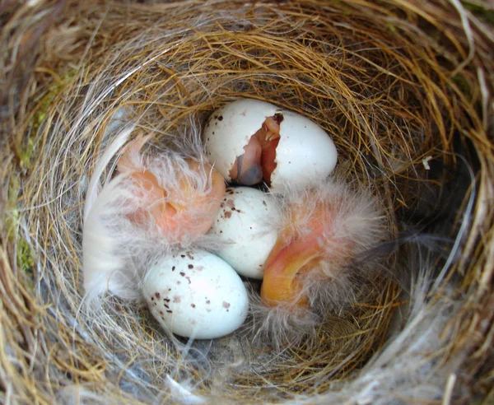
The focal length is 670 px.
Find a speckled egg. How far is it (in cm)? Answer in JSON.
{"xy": [196, 295], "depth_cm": 8.8}
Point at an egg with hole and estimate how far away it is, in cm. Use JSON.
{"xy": [267, 145], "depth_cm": 9.7}
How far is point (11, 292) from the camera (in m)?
0.077
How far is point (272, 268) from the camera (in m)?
0.094
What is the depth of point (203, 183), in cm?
9.5
